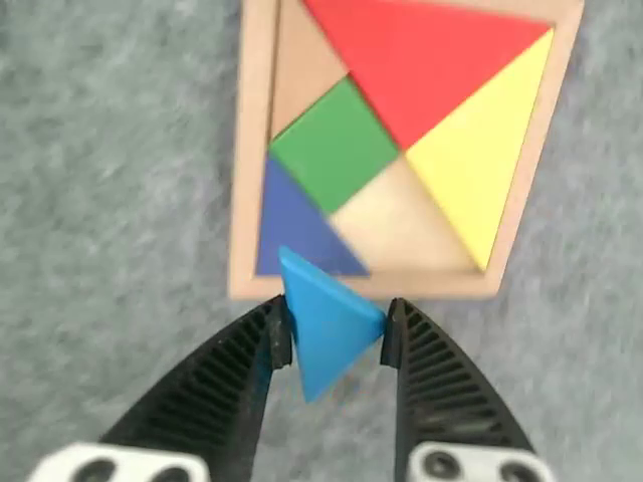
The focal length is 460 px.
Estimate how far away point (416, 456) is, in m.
0.075
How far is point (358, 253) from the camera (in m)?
0.201
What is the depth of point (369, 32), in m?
0.160
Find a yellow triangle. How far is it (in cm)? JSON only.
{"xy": [465, 160], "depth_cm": 19.3}
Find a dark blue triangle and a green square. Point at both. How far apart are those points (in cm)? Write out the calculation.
Dark blue triangle: pixel (293, 223), depth: about 18.3 cm
Green square: pixel (334, 150), depth: about 17.4 cm
Gap across the image: about 3.2 cm
Depth gap = 18.3 - 17.4 = 0.9 cm
Distance = sqrt(gap across the image^2 + depth gap^2) = sqrt(3.2^2 + 0.9^2) = 3.3 cm
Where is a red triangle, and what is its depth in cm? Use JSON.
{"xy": [416, 55], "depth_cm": 16.8}
